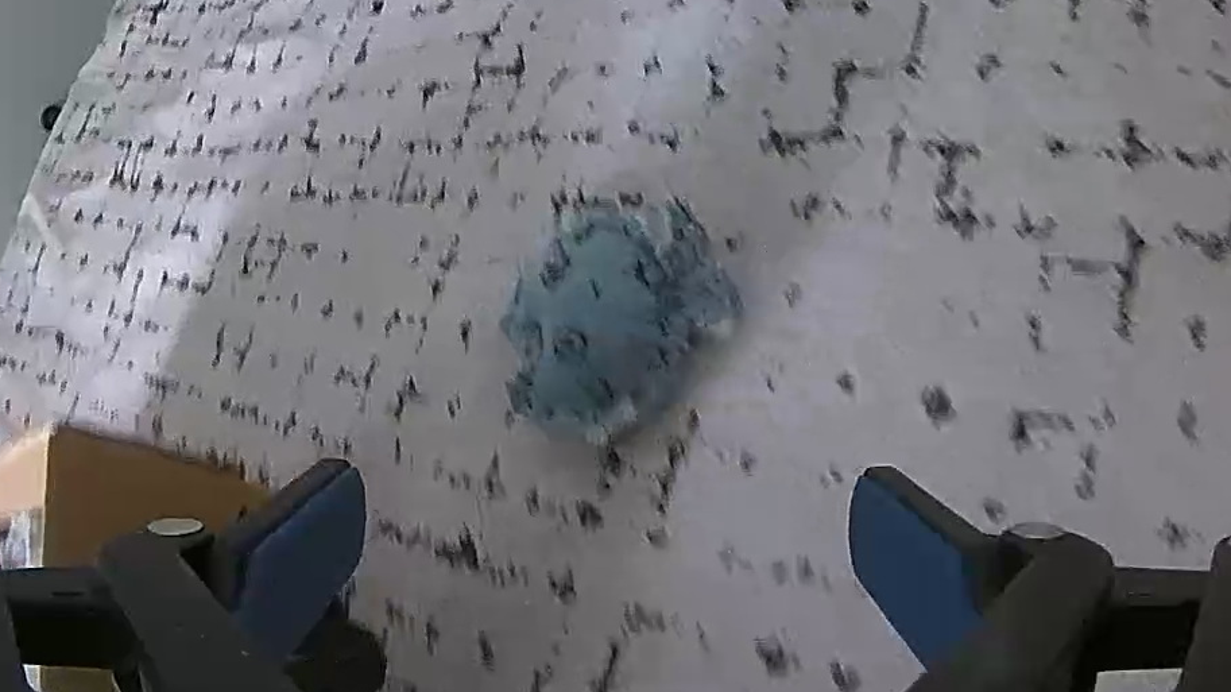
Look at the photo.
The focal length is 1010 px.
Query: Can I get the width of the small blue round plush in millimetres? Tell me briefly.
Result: Close to 67 mm.
